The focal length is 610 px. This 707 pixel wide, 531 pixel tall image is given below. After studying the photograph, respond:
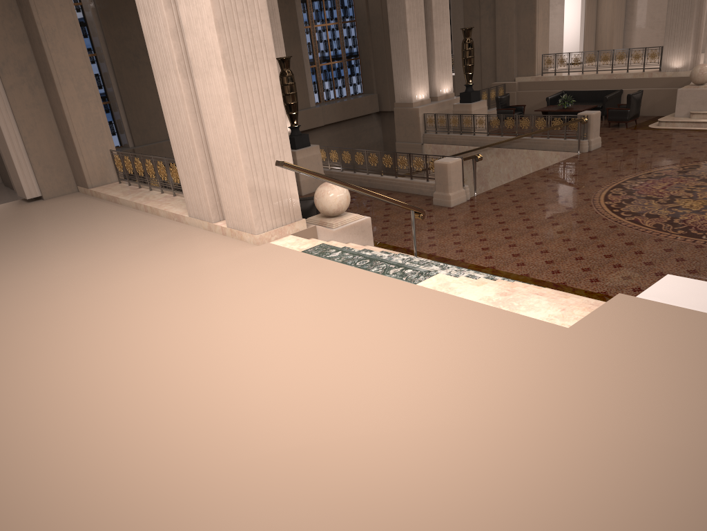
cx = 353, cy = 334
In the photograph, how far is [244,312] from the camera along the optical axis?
557 cm

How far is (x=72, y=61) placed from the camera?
10608 millimetres

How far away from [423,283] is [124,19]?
16.6 metres

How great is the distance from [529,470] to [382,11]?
77.0 feet

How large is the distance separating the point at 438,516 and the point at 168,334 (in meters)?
3.23

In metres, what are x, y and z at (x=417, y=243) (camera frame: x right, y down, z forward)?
(1.01, -1.45, 9.65)

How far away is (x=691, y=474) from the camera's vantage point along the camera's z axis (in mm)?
3051

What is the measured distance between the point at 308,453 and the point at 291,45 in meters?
21.1

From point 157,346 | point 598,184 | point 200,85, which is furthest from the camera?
point 598,184

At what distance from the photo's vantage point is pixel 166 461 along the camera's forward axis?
3.69 m

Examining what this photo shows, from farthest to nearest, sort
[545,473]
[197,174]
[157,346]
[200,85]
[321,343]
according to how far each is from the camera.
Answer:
1. [197,174]
2. [200,85]
3. [157,346]
4. [321,343]
5. [545,473]

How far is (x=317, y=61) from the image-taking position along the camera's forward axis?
23.2 metres

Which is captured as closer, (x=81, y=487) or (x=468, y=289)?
(x=81, y=487)

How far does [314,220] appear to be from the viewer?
8.45 m

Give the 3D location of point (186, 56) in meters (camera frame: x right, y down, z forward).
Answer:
(-1.98, -3.31, 7.22)

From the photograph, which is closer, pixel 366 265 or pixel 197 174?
pixel 366 265

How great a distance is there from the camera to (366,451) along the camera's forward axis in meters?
3.53

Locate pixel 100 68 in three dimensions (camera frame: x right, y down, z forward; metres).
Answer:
(-7.61, -8.00, 18.28)

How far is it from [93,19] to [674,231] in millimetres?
16568

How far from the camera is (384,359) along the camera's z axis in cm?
448

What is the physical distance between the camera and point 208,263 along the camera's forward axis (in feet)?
22.9

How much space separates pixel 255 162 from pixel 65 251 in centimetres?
309

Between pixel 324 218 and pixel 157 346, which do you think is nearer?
pixel 157 346
